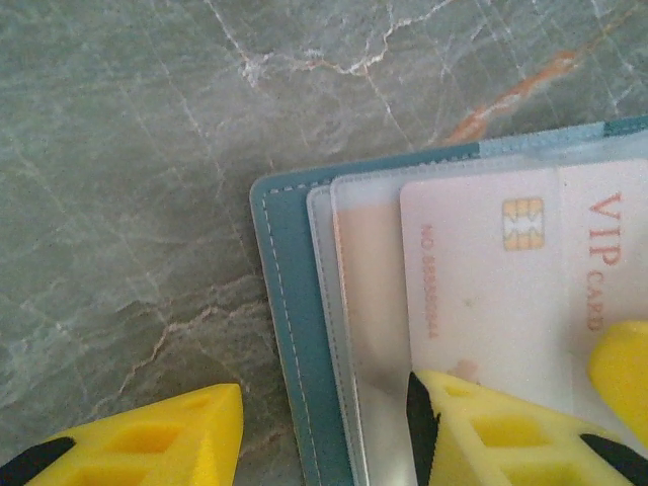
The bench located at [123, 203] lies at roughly nine centimetres from the camera.
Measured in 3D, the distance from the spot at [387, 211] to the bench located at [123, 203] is six centimetres.
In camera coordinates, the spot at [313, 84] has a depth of nine centimetres.
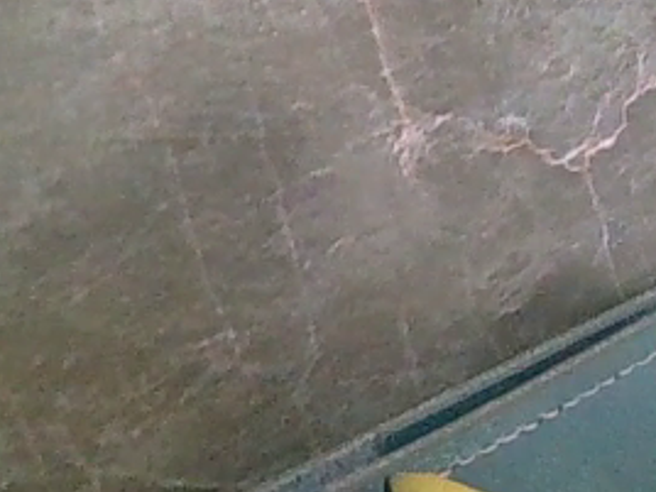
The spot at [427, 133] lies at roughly eleven centimetres from the camera.
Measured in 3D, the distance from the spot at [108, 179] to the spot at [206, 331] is two centimetres.
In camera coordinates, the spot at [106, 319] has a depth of nine centimetres.
